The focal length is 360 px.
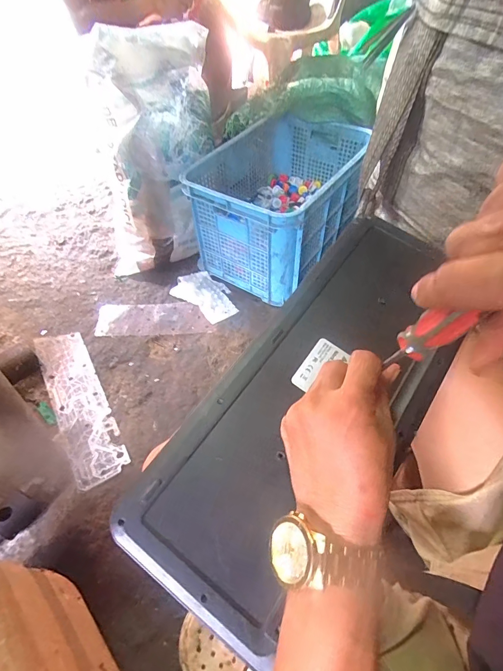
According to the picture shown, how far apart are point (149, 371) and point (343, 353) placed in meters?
0.651

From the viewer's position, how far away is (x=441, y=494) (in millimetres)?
412

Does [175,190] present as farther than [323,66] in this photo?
No

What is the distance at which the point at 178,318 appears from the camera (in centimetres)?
100.4

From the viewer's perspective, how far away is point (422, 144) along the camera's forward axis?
0.589 m

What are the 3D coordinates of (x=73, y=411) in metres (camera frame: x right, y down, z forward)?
(-0.406, 0.174, 0.812)

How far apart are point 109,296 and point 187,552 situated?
0.890 m

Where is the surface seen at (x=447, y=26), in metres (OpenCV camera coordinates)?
(0.258, -0.407, 0.471)

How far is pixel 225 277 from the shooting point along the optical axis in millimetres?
1071

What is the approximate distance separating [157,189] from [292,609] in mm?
961

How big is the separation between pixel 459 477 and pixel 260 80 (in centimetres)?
166.9

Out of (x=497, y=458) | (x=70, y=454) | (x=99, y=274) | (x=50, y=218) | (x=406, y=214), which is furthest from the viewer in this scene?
(x=50, y=218)

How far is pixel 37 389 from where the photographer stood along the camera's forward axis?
32.93 inches

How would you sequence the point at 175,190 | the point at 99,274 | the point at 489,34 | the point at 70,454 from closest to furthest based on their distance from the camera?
the point at 489,34
the point at 70,454
the point at 175,190
the point at 99,274

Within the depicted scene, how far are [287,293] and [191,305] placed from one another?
27.6 centimetres

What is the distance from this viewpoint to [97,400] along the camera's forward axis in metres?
0.833

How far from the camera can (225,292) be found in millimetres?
1063

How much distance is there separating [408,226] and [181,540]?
65.5 centimetres

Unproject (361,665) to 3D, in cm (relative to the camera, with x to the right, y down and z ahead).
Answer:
(6.2, 18.4, 19.9)

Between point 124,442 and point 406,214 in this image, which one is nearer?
point 406,214

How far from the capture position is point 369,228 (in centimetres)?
42.3

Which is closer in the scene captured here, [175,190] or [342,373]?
[342,373]

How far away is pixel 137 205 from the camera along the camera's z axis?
976 millimetres
